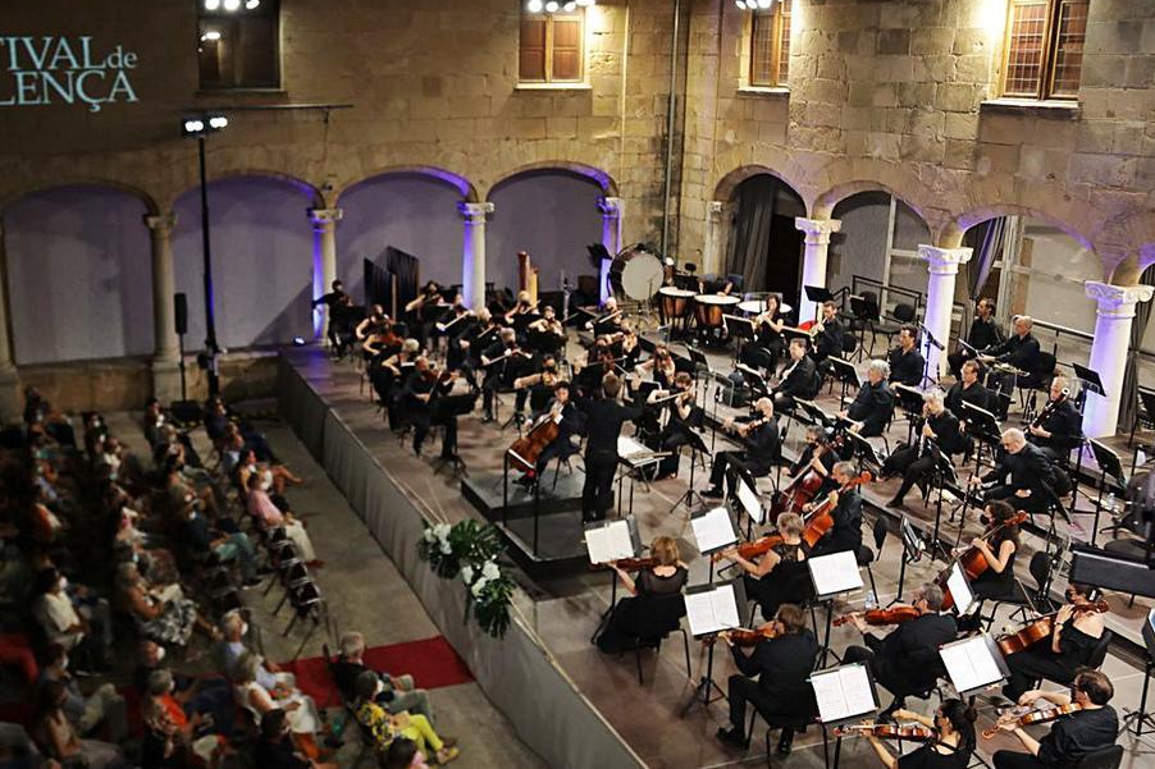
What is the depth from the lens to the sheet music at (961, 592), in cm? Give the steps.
Edge pixels: (951, 568), (969, 610)
Physical size across the view ≈ 32.9 cm
Size in pixels = sqrt((969 - 951)^2 + (610 - 568)^2) = 46 px
Focal length ≈ 1210 px
Depth = focal length * physical size / size in pixels = 1210 * 32.9 / 46 = 865.4 cm
